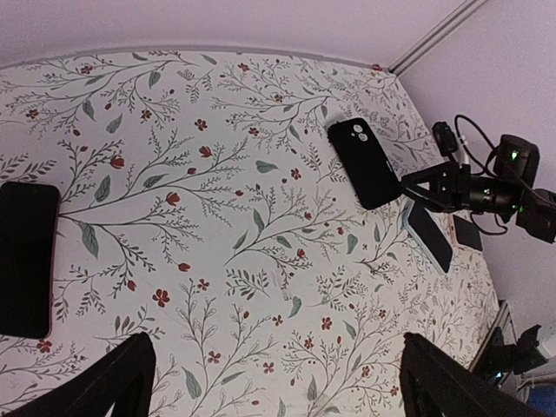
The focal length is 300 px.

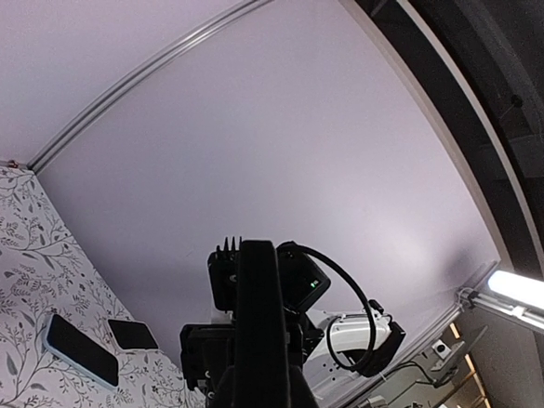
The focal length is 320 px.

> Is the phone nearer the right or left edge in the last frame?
Left.
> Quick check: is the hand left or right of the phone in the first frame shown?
Left.
